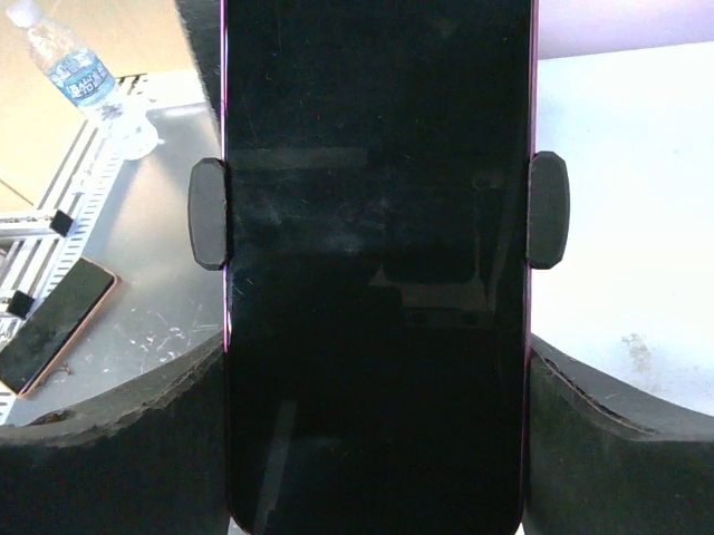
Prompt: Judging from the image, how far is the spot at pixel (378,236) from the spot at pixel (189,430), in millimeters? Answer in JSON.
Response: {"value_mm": 54}

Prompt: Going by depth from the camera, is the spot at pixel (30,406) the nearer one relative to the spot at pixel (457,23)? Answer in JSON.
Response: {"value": false}

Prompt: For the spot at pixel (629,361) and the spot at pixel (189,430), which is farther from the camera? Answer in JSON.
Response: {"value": "spot at pixel (629,361)"}

